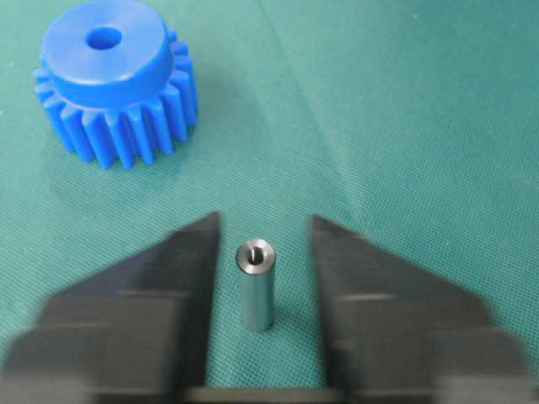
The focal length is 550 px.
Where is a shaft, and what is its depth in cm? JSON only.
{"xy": [255, 286], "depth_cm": 16.5}
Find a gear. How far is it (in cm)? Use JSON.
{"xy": [114, 79], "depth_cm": 20.3}
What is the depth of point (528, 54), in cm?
27.2
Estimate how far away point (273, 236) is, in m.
0.218
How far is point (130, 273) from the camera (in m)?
0.105
